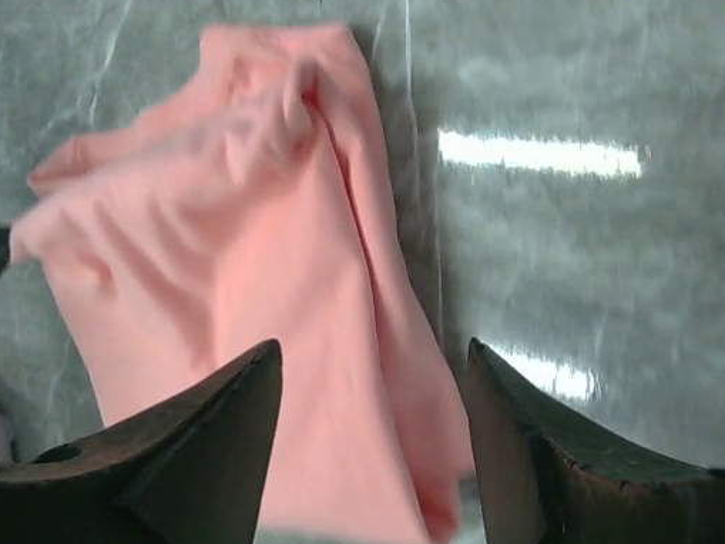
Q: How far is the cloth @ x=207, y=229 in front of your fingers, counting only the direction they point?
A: ~0.095 meters
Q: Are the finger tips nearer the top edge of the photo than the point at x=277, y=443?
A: yes
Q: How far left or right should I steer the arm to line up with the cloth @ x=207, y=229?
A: left 0.077 meters
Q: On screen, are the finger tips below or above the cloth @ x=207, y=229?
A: below
